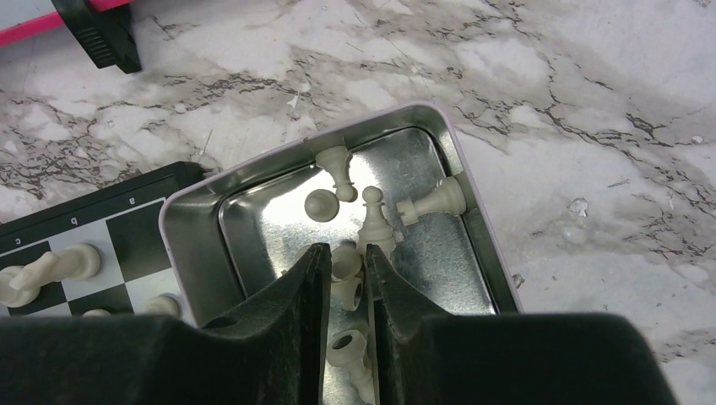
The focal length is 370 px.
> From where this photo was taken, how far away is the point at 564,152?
171 mm.
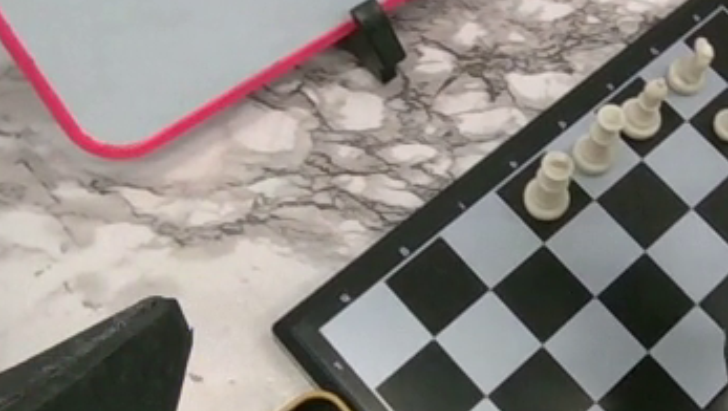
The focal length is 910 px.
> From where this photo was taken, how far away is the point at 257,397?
378 mm.
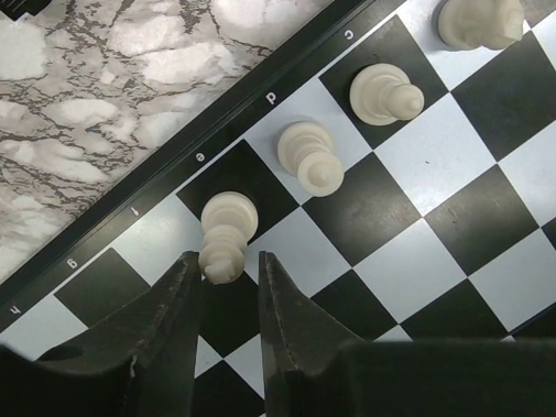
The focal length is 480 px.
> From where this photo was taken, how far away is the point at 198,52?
169 mm.
